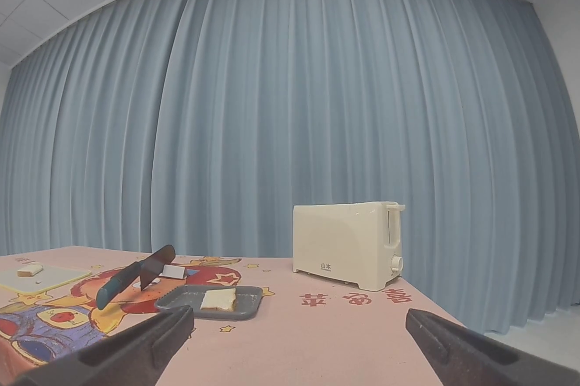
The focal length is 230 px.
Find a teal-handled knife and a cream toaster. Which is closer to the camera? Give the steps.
Teal-handled knife: pixel (148, 268), depth: about 38.4 cm
Cream toaster: pixel (343, 242), depth: about 42.6 cm
Comparison: 38.4 < 42.6
Closer: teal-handled knife
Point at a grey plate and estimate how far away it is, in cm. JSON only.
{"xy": [189, 294], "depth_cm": 36.9}
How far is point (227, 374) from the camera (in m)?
0.175
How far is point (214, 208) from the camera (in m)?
1.220
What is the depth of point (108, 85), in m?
1.297
